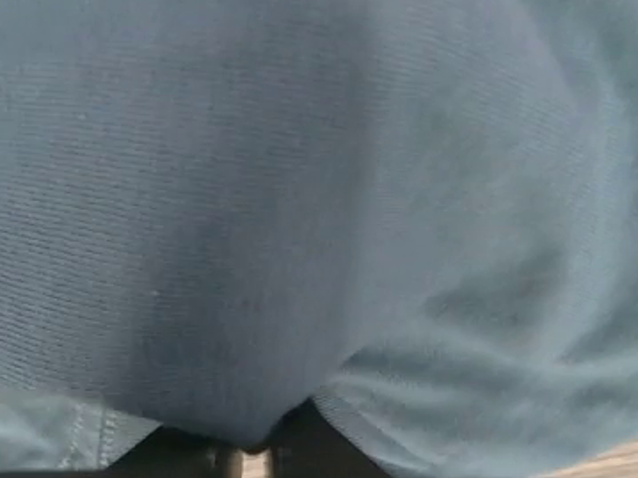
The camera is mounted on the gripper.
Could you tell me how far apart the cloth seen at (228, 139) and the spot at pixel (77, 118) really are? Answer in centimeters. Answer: Looks like 2.5 centimetres.
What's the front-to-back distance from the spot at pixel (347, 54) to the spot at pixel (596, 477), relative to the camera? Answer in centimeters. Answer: Estimated 4.8 centimetres.
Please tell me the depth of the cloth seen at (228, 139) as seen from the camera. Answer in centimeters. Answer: It's 11.6 centimetres away.
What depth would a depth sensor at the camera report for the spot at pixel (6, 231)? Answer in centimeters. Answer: Roughly 11.4 centimetres from the viewpoint.
